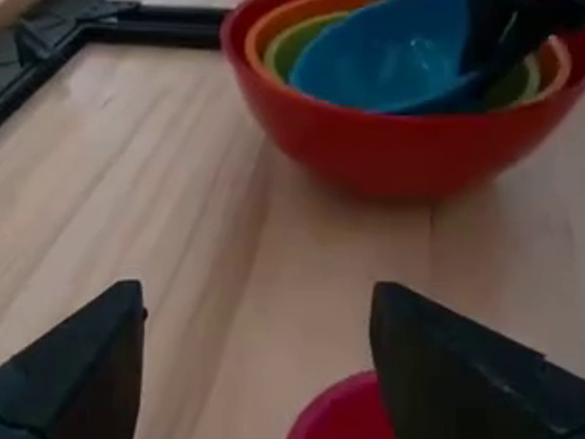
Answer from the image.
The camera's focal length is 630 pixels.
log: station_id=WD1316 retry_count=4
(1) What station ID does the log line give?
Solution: The station ID in the log line is WD1316.
(2) Which of the spot at pixel column 239, row 10 and the spot at pixel column 320, row 274 is at the greater distance from the camera?
Solution: the spot at pixel column 239, row 10
(3) Is the spot at pixel column 178, row 260 nearer to the camera than the blue bowl seen at column 403, row 47, or the other way round?
Solution: the spot at pixel column 178, row 260
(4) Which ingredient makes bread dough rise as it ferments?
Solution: Yeast
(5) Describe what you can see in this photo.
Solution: A stack of nested bowls in red, orange, green and blue sits near the top, with a dark object reaching over its right side. Two black gripper fingers come in from the bottom, with part of a rounded red object between them. A black bar runs along the upper left.
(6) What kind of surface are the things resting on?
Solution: They are resting on a light surface with a wood grain.
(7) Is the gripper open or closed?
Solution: It is open.
